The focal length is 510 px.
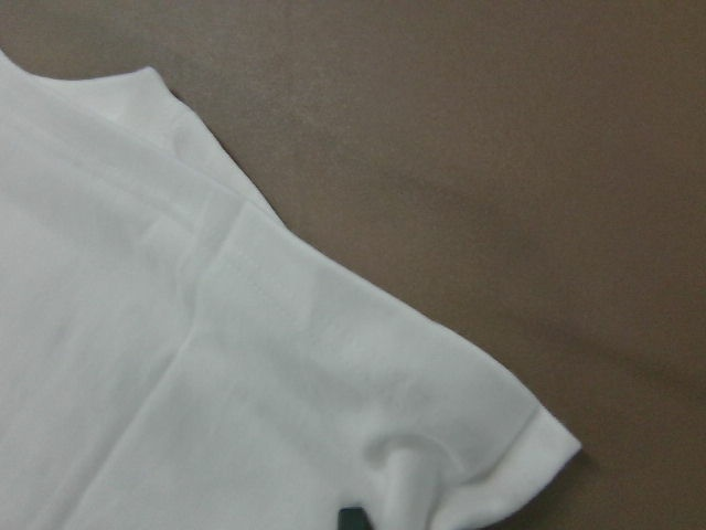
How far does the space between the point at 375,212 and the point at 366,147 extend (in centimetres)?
2.4

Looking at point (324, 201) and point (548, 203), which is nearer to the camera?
point (548, 203)

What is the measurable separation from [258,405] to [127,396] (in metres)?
0.051

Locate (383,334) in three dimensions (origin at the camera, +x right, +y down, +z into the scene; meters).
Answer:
(0.009, 0.021, 0.155)

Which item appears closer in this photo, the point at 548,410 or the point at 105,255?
the point at 548,410

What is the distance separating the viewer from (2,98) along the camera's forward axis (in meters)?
0.216

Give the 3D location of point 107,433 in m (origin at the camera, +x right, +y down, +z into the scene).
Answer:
(-0.088, 0.060, 0.181)

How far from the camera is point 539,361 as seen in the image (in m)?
0.152

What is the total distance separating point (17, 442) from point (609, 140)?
232mm

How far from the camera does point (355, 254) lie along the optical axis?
0.173 meters

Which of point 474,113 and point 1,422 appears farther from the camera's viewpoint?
point 1,422

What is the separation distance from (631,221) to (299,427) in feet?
0.394

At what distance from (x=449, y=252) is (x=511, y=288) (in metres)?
0.022

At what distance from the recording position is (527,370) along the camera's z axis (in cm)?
15.2

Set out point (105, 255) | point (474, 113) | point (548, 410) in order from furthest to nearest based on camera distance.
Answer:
1. point (105, 255)
2. point (474, 113)
3. point (548, 410)

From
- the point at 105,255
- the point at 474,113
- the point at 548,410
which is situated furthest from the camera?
the point at 105,255

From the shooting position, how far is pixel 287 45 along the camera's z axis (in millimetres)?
196

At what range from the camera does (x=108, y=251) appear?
0.192 metres

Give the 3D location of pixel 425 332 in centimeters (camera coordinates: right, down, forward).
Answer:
(2.1, 2.1, 15.2)

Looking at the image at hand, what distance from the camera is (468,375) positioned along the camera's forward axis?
14.5 centimetres

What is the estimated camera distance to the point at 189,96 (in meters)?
0.204

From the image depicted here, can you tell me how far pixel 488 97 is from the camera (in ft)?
0.561
